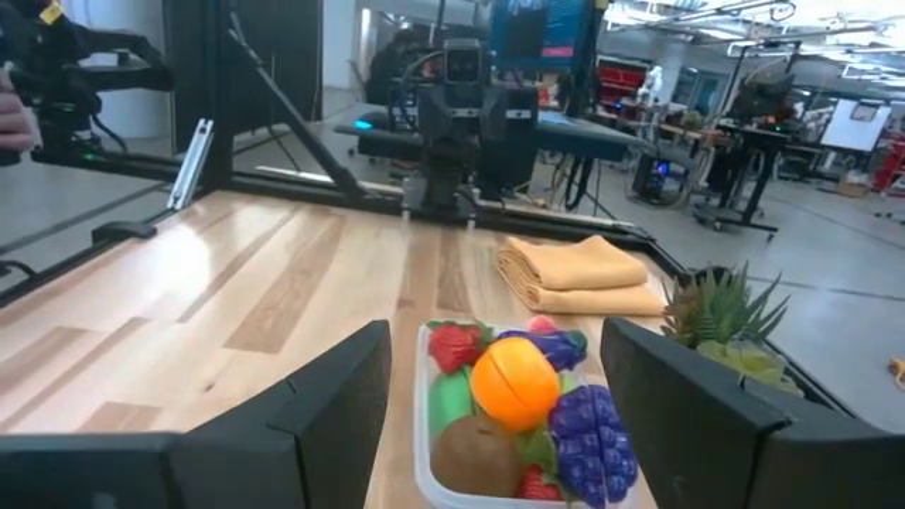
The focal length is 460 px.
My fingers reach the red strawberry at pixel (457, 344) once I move 0.01 m to the left, 0.11 m down and 0.19 m forward.
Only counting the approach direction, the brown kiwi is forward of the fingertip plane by 0.09 m.
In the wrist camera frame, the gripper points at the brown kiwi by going down.
